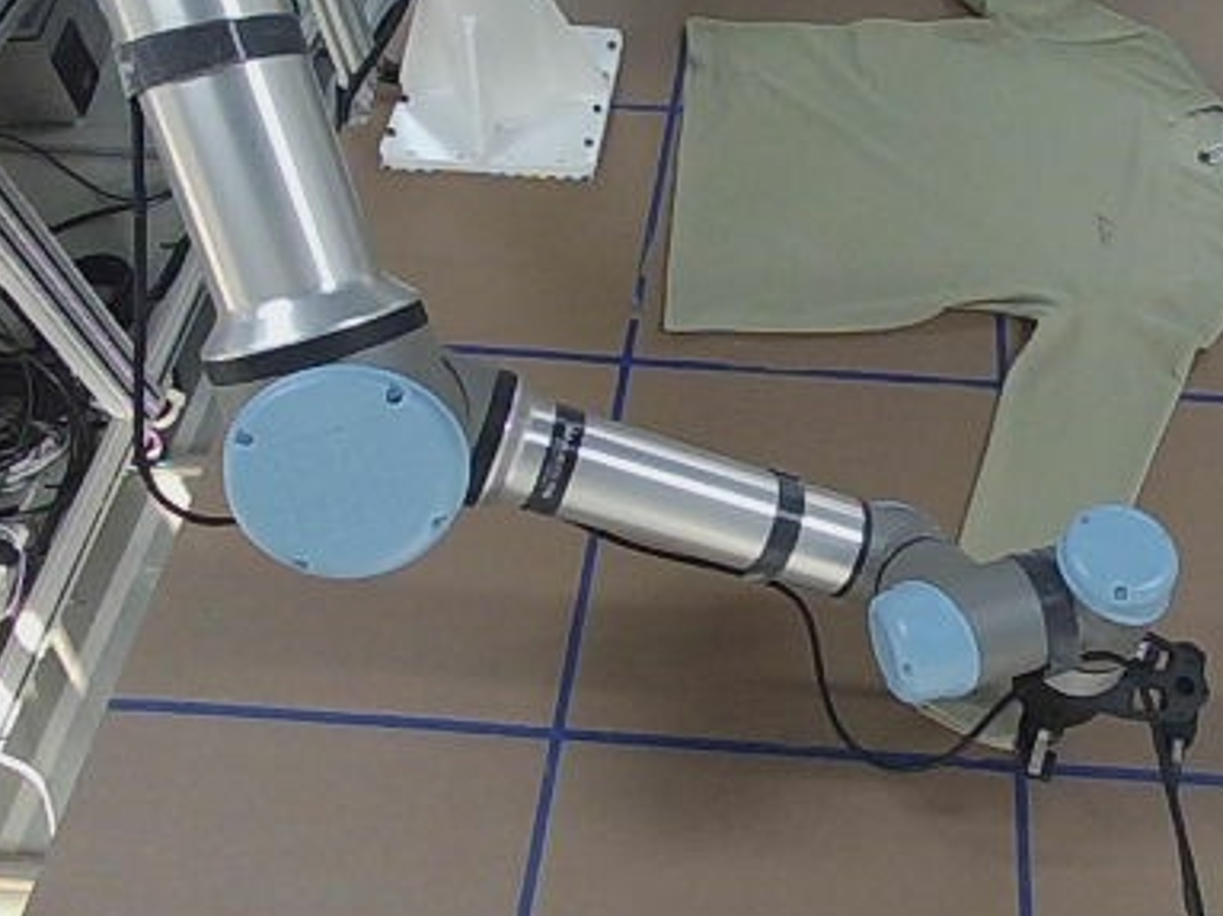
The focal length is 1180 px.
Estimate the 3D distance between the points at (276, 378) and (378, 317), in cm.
5.7
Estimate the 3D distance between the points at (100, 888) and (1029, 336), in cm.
98.3
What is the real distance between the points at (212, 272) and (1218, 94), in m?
1.27
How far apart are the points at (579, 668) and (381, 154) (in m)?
0.71
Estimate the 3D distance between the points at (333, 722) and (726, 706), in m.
0.34
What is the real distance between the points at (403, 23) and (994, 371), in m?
0.81
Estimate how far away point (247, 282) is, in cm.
59.1
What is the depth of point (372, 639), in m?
1.07
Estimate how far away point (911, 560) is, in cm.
80.7
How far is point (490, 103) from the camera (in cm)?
138.6
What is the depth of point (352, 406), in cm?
58.3
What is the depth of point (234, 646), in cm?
106.4
